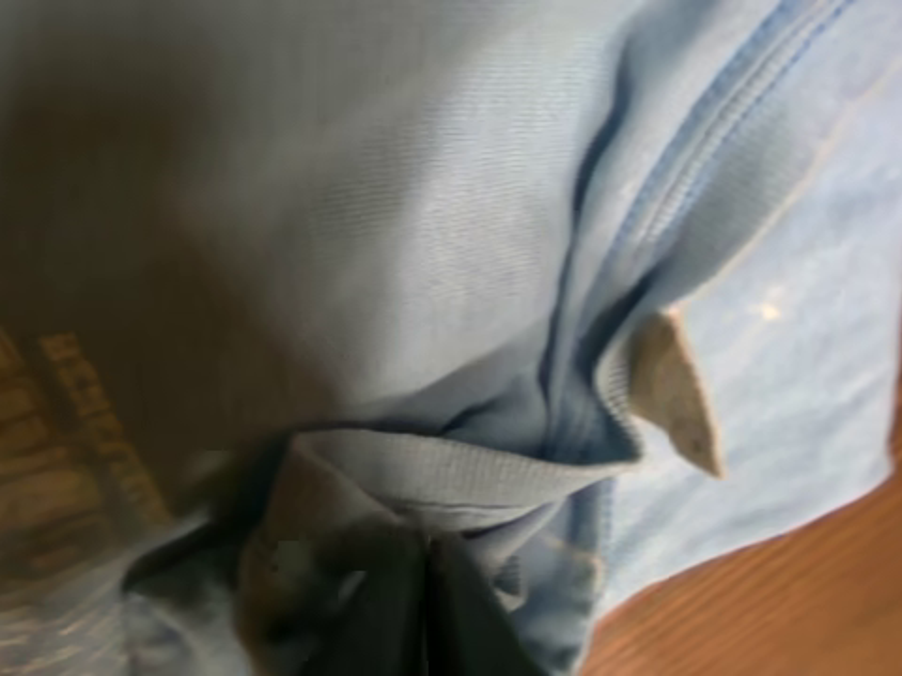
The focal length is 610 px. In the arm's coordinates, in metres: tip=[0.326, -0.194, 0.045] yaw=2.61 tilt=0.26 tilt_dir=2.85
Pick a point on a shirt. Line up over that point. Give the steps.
Shirt: at (389, 224)
Going straight down, the gripper lands at: (408, 506)
Gap right in the picture ≈ -0.002 m
Gap up in the picture ≈ 0.049 m
Picture right, in the arm's axes = (cos(yaw), sin(yaw)) = (cos(2.61), sin(2.61)) = (-0.862, 0.507)
Picture up, in the arm's axes = (-sin(yaw), cos(yaw)) = (-0.507, -0.862)
Move = gap right × picture right + gap up × picture up = -0.002 × (-0.862, 0.507) + 0.049 × (-0.507, -0.862) = (-0.023, -0.043) m
Goal = tip + move = (0.326, -0.194) + (-0.023, -0.043) = (0.303, -0.237) m
Length of the move = √((-0.023)² + (-0.043)²) = 0.049 m
Lined up before the move (within 0.02 m)? 0.049 ≥ 0.02, so no
